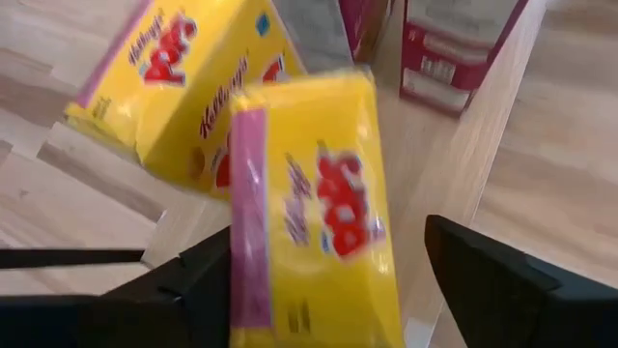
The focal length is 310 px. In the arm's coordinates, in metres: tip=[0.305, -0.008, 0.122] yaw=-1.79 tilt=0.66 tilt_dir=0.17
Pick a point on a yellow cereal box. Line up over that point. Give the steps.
Yellow cereal box: pixel (314, 209)
Spot straight below the gripper: (345, 227)
Gap right in the picture: about 0.001 m
Gap up in the picture: about 0.002 m
Picture right, in the arm's axes = (cos(yaw), sin(yaw)) = (cos(-1.79), sin(-1.79)) = (-0.217, -0.976)
Picture up, in the arm's axes = (-sin(yaw), cos(yaw)) = (0.976, -0.217)
Move = gap right * picture right + gap up * picture up = 0.001 * (-0.217, -0.976) + 0.002 * (0.976, -0.217) = (0.002, -0.001) m
Goal = tip + move = (0.305, -0.008) + (0.002, -0.001) = (0.307, -0.009) m
Distance to move = sqrt(0.002^2 + (-0.001)^2) = 0.002 m
Lined up to begin with (within 0.02 m)? 0.002 < 0.02, so yes
